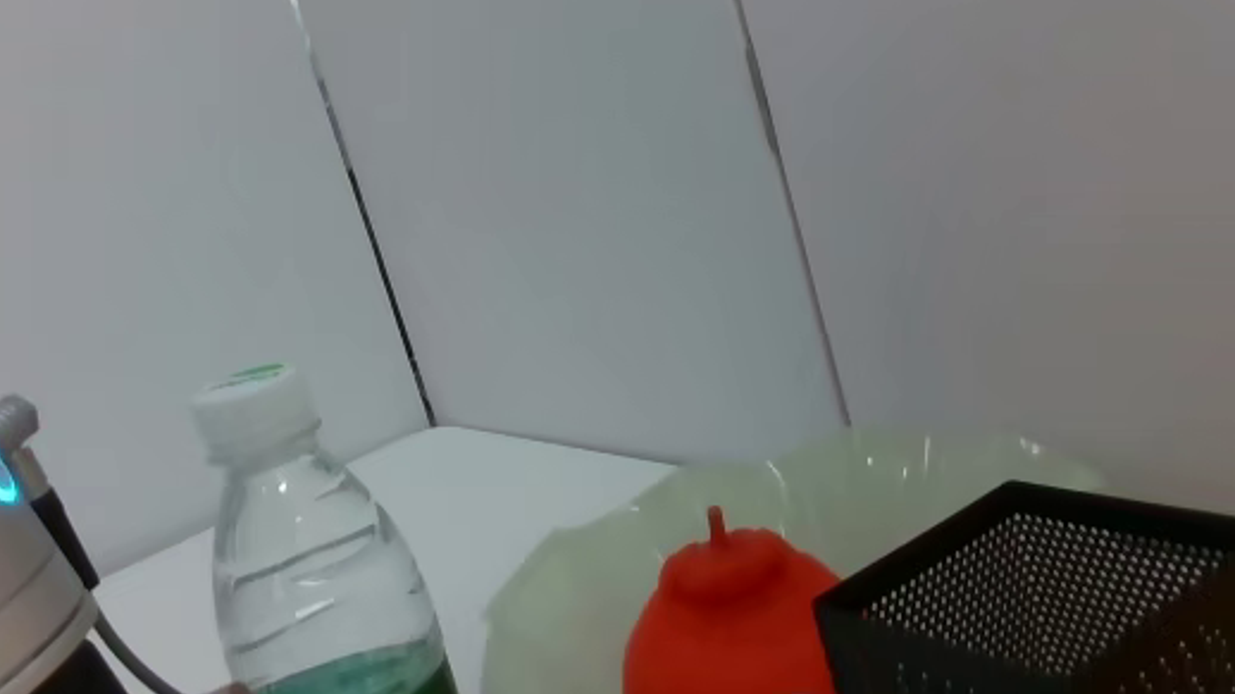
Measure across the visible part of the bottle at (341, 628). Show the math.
Actual span: about 6.0 cm
Endpoints: (227, 664), (432, 601)
Apparent span = sqrt((432 - 227)^2 + (664 - 601)^2) = 214 px
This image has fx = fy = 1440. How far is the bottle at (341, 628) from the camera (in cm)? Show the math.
Depth = focal length * actual span / apparent span = 1440 * 6.0 / 214 = 40.4 cm
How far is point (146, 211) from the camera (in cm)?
88.8
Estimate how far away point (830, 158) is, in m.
0.603
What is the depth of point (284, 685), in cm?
40.4
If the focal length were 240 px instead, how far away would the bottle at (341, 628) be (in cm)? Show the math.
Depth = focal length * actual span / apparent span = 240 * 6.0 / 214 = 6.7 cm
